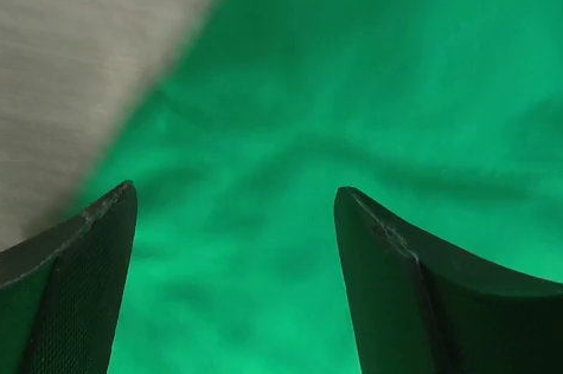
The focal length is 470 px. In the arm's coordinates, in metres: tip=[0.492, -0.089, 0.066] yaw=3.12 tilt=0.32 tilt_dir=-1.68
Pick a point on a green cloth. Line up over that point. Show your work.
Green cloth: pixel (416, 47)
Going straight down, the gripper lands at: (236, 116)
Error right in the image ≈ 0.067 m
Error up in the image ≈ 0.031 m
Image right, in the arm's axes = (cos(yaw), sin(yaw)) = (cos(3.12), sin(3.12)) = (-1.000, 0.022)
Image up, in the arm's axes = (-sin(yaw), cos(yaw)) = (-0.022, -1.000)
Move = error right * image right + error up * image up = 0.067 * (-1.000, 0.022) + 0.031 * (-0.022, -1.000) = (-0.068, -0.030) m
Target = tip + move = (0.492, -0.089) + (-0.068, -0.030) = (0.424, -0.119) m
Distance to move = sqrt((-0.068)^2 + (-0.030)^2) = 0.074 m
Lined up already (within 0.02 m)? 0.074 >= 0.02, so no
